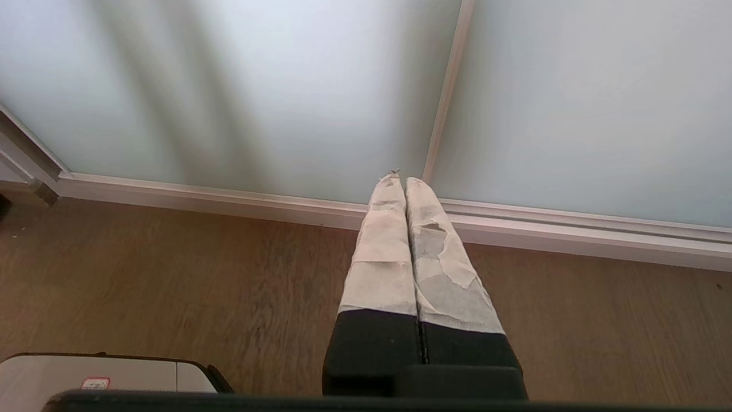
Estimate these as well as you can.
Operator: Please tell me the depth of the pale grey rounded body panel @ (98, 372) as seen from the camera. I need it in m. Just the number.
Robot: 0.637
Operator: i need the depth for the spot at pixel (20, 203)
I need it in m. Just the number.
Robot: 0.883
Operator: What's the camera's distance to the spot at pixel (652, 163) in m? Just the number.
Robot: 0.605
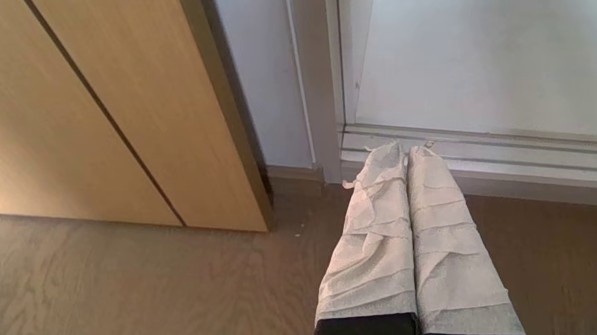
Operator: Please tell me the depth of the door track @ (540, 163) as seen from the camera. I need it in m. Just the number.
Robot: 0.801
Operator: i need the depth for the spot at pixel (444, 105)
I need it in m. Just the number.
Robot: 0.906
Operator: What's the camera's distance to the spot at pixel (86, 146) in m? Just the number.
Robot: 0.698
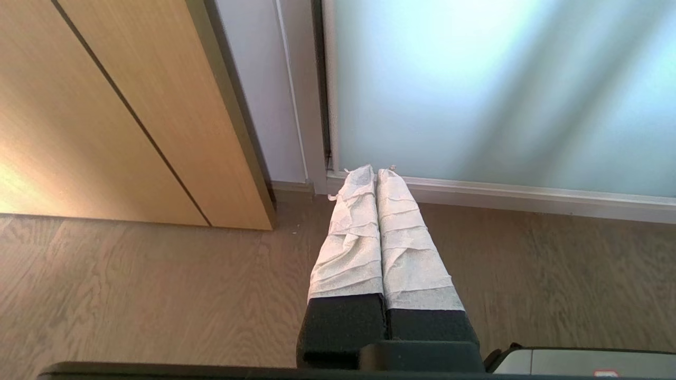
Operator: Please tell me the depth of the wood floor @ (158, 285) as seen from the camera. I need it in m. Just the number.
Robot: 0.786
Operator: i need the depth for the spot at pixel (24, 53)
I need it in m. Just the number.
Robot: 0.453
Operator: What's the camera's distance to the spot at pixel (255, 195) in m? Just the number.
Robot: 0.709
